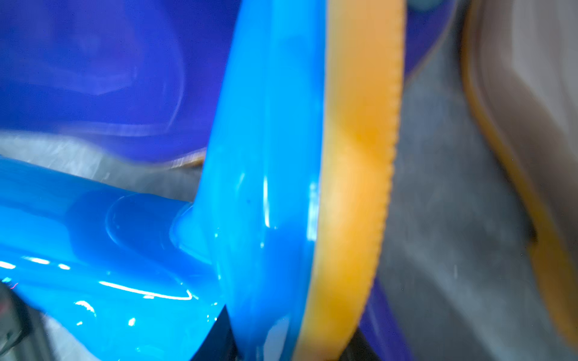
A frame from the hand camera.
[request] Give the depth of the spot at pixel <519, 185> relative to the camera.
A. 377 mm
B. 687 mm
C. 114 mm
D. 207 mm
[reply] C
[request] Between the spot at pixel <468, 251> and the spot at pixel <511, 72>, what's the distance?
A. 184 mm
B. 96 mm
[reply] B
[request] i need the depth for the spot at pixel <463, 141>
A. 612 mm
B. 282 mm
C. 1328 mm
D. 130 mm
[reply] D
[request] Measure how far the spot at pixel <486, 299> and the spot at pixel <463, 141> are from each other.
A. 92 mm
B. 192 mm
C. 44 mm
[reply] A
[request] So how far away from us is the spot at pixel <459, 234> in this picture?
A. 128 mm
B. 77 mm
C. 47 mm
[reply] A
